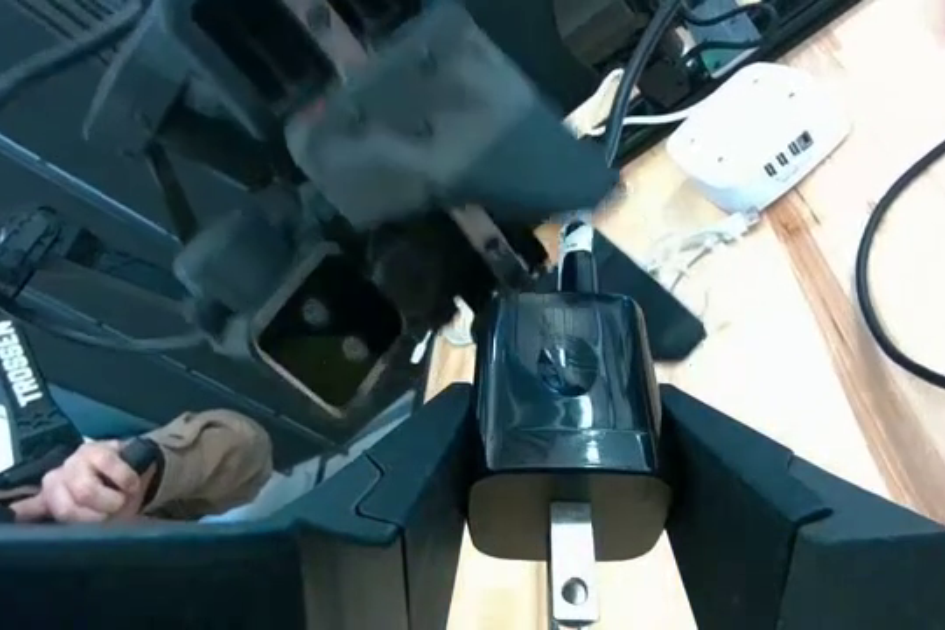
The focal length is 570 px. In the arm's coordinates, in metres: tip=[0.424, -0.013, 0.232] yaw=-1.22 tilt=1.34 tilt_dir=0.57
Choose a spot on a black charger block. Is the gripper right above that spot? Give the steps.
Black charger block: pixel (566, 375)
Spot straight below the gripper: (572, 409)
Gap right in the image: about 0.010 m
Gap up in the image: about -0.010 m (measured in the arm's xy plane; from this camera angle, the point appears above the landing spot)
Image right, in the arm's axes = (cos(yaw), sin(yaw)) = (cos(-1.22), sin(-1.22)) = (0.344, -0.939)
Image up, in the arm's axes = (-sin(yaw), cos(yaw)) = (0.939, 0.344)
Move = gap right * image right + gap up * image up = 0.010 * (0.344, -0.939) + (-0.010) * (0.939, 0.344) = (-0.006, -0.013) m
Target = tip + move = (0.424, -0.013) + (-0.006, -0.013) = (0.418, -0.026) m
Length of the move = sqrt((-0.006)^2 + (-0.013)^2) = 0.014 m
Lined up (within 0.02 m)? 0.014 < 0.02, so yes
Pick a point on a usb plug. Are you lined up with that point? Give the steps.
Usb plug: pixel (578, 259)
Spot straight below the gripper: (572, 409)
Gap right in the image: about 0.013 m
Gap up in the image: about 0.025 m
Image right, in the arm's axes = (cos(yaw), sin(yaw)) = (cos(-1.22), sin(-1.22)) = (0.344, -0.939)
Image up, in the arm's axes = (-sin(yaw), cos(yaw)) = (0.939, 0.344)
Move = gap right * image right + gap up * image up = 0.013 * (0.344, -0.939) + 0.025 * (0.939, 0.344) = (0.028, -0.004) m
Target = tip + move = (0.424, -0.013) + (0.028, -0.004) = (0.452, -0.017) m
Length of the move = sqrt(0.028^2 + (-0.004)^2) = 0.028 m
Lined up (within 0.02 m)? 0.028 >= 0.02, so no
